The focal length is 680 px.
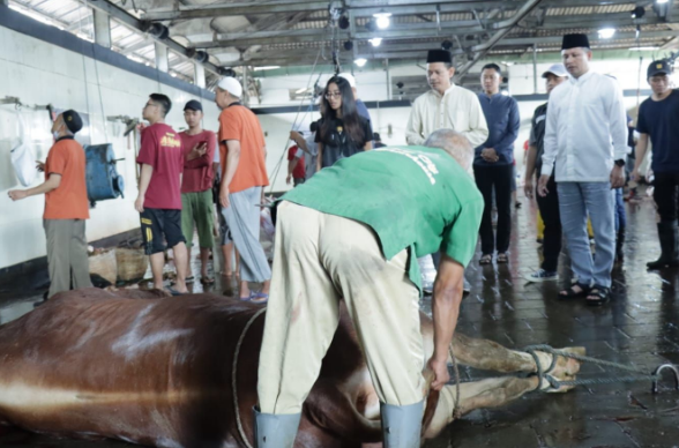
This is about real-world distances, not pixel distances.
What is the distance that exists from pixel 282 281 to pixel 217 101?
3820 millimetres

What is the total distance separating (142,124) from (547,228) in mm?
6929

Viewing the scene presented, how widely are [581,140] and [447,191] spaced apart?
327cm

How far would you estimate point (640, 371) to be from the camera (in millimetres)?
3297

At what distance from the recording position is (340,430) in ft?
8.02

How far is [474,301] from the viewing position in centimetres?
535

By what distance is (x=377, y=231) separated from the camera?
2.06 metres

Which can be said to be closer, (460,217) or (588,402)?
(460,217)

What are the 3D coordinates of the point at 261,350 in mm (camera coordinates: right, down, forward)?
(-251, 406, 2169)

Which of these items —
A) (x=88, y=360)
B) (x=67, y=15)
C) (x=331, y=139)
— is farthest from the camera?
(x=67, y=15)

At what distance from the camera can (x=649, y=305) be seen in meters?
4.95

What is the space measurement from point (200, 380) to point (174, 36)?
13.9 metres

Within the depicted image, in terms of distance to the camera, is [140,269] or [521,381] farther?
[140,269]

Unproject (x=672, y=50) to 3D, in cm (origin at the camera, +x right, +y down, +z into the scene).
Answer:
(1107, -577, 2310)

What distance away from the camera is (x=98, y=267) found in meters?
6.94

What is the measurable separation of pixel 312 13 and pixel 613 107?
13629mm

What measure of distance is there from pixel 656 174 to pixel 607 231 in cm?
166

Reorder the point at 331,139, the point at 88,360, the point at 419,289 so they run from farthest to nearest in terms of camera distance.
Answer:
1. the point at 331,139
2. the point at 88,360
3. the point at 419,289

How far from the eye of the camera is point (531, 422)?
2.97 meters

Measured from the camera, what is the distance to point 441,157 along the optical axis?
2338 mm

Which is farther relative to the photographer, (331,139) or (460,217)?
(331,139)

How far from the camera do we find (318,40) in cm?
1568

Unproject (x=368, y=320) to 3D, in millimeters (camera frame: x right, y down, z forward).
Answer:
(90, 297, 2092)
